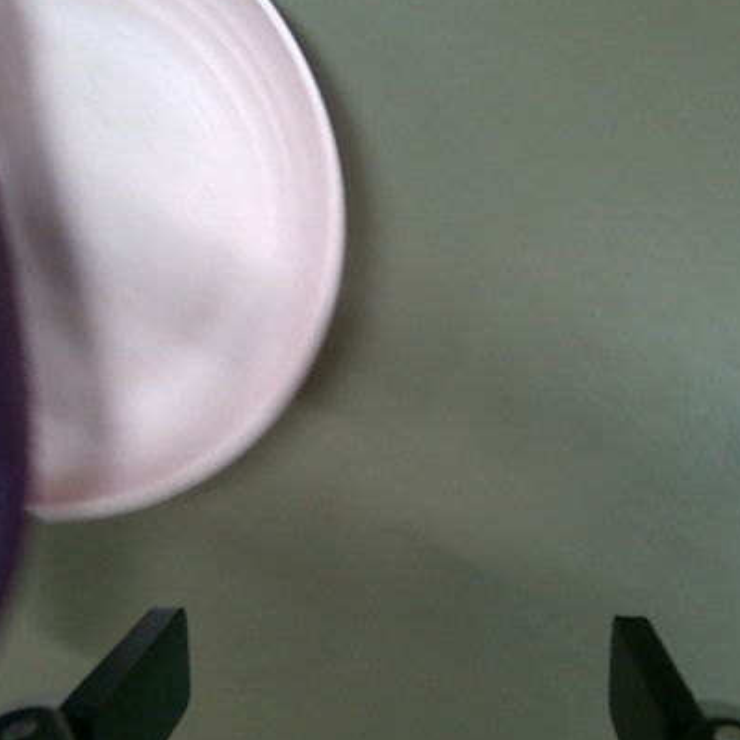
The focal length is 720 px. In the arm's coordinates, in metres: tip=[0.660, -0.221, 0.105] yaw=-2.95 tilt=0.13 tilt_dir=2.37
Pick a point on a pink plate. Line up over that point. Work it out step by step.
Pink plate: pixel (162, 145)
Going straight down, the gripper lands at: (396, 499)
Error right in the picture ~ -0.072 m
Error up in the picture ~ 0.125 m
Picture right, in the arm's axes = (cos(yaw), sin(yaw)) = (cos(-2.95), sin(-2.95)) = (-0.982, -0.190)
Picture up, in the arm's axes = (-sin(yaw), cos(yaw)) = (0.190, -0.982)
Move = error right * picture right + error up * picture up = -0.072 * (-0.982, -0.190) + 0.125 * (0.190, -0.982) = (0.094, -0.109) m
Target = tip + move = (0.660, -0.221) + (0.094, -0.109) = (0.754, -0.330) m
Length of the move = sqrt(0.094**2 + (-0.109)**2) = 0.144 m
Lined up before moving (within 0.02 m)? 0.144 >= 0.02, so no
